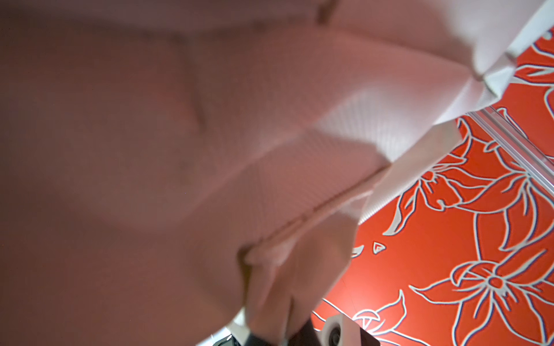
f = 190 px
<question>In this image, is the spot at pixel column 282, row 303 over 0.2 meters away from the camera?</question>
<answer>No.</answer>
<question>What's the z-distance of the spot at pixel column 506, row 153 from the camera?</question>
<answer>About 51.1 centimeters.</answer>
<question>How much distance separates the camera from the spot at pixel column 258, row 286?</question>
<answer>About 7.3 centimeters.</answer>
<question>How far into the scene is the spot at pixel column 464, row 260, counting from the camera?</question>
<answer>About 53.5 centimeters.</answer>
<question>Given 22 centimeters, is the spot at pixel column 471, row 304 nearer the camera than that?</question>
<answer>No.</answer>
